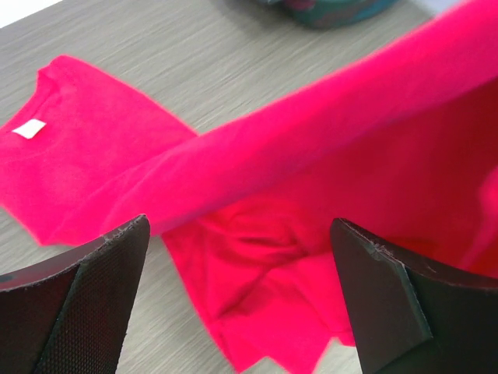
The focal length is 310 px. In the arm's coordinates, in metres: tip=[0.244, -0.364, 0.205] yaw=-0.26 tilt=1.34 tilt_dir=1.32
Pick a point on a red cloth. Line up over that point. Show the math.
Red cloth: pixel (246, 212)
Going straight down, the gripper lands at: (246, 284)
Gap right in the image ≈ 0.000 m
Gap up in the image ≈ 0.070 m
Image right, in the arm's axes = (cos(yaw), sin(yaw)) = (cos(-0.26), sin(-0.26)) = (0.966, -0.257)
Image up, in the arm's axes = (-sin(yaw), cos(yaw)) = (0.257, 0.966)
Move = gap right × image right + gap up × image up = 0.000 × (0.966, -0.257) + 0.070 × (0.257, 0.966) = (0.018, 0.068) m
Target = tip + move = (0.244, -0.364) + (0.018, 0.068) = (0.262, -0.296) m
Distance to move = √(0.018² + 0.068²) = 0.070 m
Already lined up (within 0.02 m)? 0.070 ≥ 0.02, so no
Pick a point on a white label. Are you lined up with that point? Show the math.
White label: pixel (29, 128)
Going straight down, the gripper lands at: (246, 284)
Gap right in the image ≈ -0.271 m
Gap up in the image ≈ 0.186 m
Image right, in the arm's axes = (cos(yaw), sin(yaw)) = (cos(-0.26), sin(-0.26)) = (0.966, -0.257)
Image up, in the arm's axes = (-sin(yaw), cos(yaw)) = (0.257, 0.966)
Move = gap right × image right + gap up × image up = -0.271 × (0.966, -0.257) + 0.186 × (0.257, 0.966) = (-0.214, 0.249) m
Target = tip + move = (0.244, -0.364) + (-0.214, 0.249) = (0.030, -0.115) m
Distance to move = √((-0.214)² + 0.249²) = 0.328 m
Lined up (within 0.02 m)? 0.328 ≥ 0.02, so no
